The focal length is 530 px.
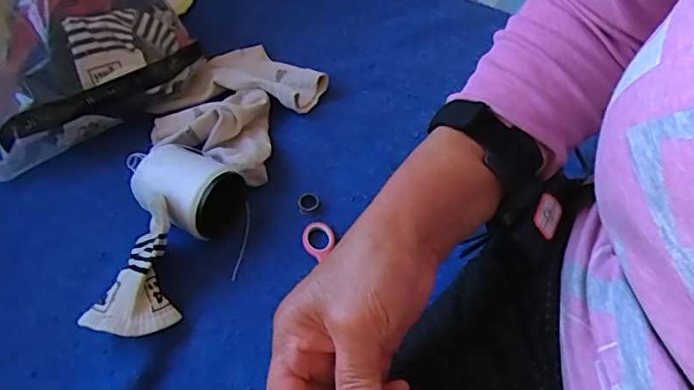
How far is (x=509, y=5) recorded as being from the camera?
72.9cm

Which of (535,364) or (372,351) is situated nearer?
(372,351)

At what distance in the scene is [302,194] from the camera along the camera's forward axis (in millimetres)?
548

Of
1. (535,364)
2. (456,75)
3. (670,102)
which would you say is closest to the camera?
(670,102)

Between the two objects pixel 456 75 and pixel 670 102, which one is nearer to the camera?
pixel 670 102

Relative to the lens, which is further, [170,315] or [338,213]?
[338,213]

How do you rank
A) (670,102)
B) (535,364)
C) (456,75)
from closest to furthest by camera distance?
(670,102)
(535,364)
(456,75)

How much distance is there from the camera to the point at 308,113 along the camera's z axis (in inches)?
23.69

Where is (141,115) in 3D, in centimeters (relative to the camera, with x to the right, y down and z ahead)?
(-23.3, -9.0, 59.8)

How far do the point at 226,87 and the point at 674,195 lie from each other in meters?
0.51

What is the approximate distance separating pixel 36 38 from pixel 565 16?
48.4 centimetres

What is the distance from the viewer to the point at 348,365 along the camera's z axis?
0.26 m

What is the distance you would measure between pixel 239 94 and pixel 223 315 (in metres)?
0.26

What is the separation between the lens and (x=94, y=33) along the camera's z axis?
1.752 ft

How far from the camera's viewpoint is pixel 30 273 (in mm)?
514

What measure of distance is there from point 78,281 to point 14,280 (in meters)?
0.07

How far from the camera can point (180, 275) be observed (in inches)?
19.41

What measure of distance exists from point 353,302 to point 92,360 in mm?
336

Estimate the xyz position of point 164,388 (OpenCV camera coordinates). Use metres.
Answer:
(-0.156, 0.165, 0.448)

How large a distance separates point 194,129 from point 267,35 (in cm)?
19.4

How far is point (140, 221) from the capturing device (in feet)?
1.73

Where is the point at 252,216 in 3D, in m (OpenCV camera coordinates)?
(-0.096, 0.022, 0.533)

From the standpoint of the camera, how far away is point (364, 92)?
2.062 feet
